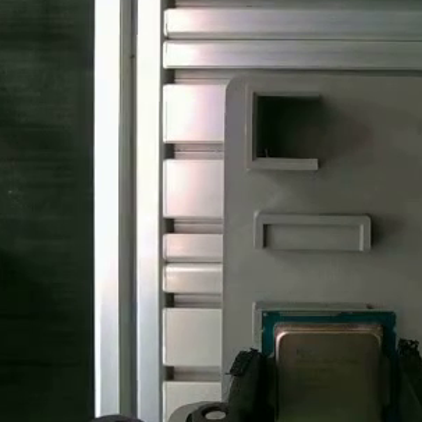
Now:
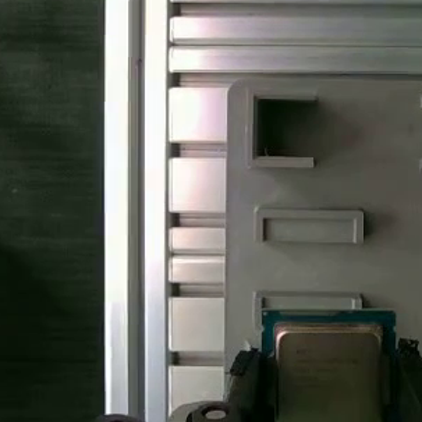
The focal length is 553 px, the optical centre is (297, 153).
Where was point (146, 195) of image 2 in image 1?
[139, 199]
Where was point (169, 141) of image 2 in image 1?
[163, 141]
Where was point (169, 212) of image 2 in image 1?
[163, 217]
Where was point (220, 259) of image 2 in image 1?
[218, 267]
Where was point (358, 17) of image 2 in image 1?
[365, 9]
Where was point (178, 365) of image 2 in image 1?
[173, 380]
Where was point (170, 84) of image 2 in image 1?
[164, 80]
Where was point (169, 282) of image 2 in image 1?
[163, 291]
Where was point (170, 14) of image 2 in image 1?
[164, 6]
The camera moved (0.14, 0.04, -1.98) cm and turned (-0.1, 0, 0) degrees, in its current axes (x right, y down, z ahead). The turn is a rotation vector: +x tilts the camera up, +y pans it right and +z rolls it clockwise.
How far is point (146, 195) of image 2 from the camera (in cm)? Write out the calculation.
Match in image 1: (139, 199)
Lens distortion: small
Corrected for the turn = (139, 199) rotated by (0.1, 0, 0) degrees = (139, 198)
Parallax in x = 139 - 146 = -7 px, too small to triangulate
Depth ≈ 31.3 cm
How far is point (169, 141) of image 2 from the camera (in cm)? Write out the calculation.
Match in image 1: (163, 141)
Lens distortion: small
Corrected for the turn = (163, 141) rotated by (0.1, 0, 0) degrees = (163, 140)
Parallax in x = 163 - 169 = -6 px, too small to triangulate
Depth ≈ 31.4 cm
